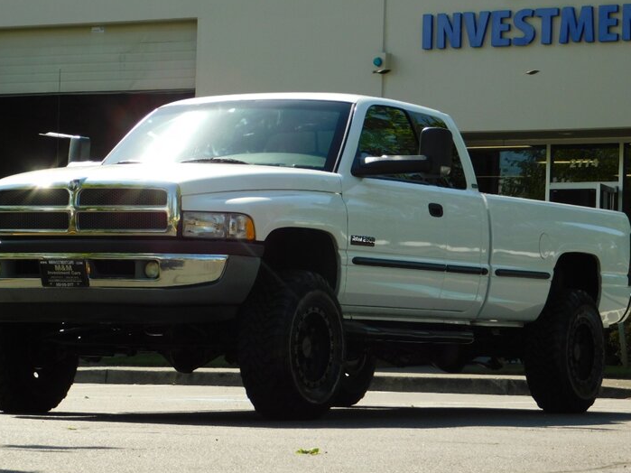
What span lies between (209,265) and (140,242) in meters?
0.42

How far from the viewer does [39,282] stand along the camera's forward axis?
876 cm

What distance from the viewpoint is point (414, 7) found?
73.4 feet

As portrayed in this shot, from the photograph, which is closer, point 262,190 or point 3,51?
point 262,190

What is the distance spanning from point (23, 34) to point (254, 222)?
1772 centimetres

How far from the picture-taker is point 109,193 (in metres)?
8.68

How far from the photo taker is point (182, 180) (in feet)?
28.1

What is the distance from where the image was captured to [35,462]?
6264mm

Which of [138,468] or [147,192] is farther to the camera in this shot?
[147,192]

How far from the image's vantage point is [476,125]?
71.8ft

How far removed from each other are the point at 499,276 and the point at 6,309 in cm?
357

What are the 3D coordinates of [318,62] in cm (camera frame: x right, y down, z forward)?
(4, -260, 2288)

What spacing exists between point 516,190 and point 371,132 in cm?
1288

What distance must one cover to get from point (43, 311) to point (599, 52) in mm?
13944

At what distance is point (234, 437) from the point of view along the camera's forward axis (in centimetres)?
767

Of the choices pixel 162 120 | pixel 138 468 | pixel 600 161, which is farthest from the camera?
pixel 600 161

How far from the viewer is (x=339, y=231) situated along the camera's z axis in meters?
9.21

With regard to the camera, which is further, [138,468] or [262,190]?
[262,190]

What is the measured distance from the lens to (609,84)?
69.8 ft

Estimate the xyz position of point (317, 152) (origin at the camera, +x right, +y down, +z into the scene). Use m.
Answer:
(0.01, -0.53, 9.62)

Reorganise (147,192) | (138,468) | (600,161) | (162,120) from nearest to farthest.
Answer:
1. (138,468)
2. (147,192)
3. (162,120)
4. (600,161)

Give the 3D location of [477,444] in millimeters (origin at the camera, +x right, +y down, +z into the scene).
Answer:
(819, 1048, 7699)

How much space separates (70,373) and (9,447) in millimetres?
3120
